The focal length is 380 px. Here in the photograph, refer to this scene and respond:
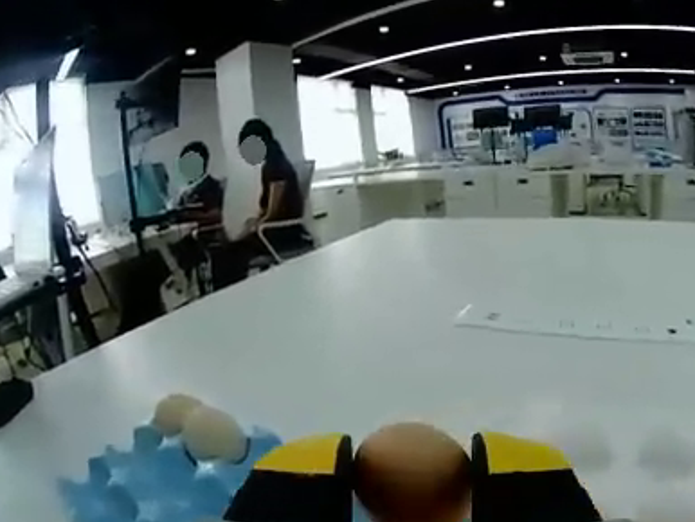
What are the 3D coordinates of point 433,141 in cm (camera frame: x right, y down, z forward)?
(143.6, -208.2, 624.0)

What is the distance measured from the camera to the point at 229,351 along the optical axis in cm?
43.7

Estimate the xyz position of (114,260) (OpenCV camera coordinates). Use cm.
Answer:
(-126.1, -0.3, 176.7)

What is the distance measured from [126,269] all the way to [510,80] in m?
6.115

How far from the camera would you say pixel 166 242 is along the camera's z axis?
1984 mm

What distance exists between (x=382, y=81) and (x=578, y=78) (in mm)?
3365

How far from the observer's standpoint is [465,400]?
0.278m

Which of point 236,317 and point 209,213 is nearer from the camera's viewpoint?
point 236,317

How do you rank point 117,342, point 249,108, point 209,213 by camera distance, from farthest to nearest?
point 249,108 > point 209,213 > point 117,342

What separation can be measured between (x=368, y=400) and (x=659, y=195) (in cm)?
267.4

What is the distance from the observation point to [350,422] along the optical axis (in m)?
0.281

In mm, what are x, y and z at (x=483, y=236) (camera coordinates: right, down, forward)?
(288, -52, 773)

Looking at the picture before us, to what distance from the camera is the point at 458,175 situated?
8.831ft

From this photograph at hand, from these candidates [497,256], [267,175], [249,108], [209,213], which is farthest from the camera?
[249,108]

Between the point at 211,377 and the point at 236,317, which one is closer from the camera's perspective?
the point at 211,377

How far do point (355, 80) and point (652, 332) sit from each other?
6.458 m

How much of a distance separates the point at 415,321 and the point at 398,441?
343 millimetres

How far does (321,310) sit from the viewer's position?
20.53 inches

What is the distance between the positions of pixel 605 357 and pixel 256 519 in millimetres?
333

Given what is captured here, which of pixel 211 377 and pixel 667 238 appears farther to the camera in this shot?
pixel 667 238

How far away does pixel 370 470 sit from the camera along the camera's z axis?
98mm

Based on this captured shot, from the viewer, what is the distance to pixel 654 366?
0.242 m

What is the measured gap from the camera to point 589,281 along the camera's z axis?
44.6 cm
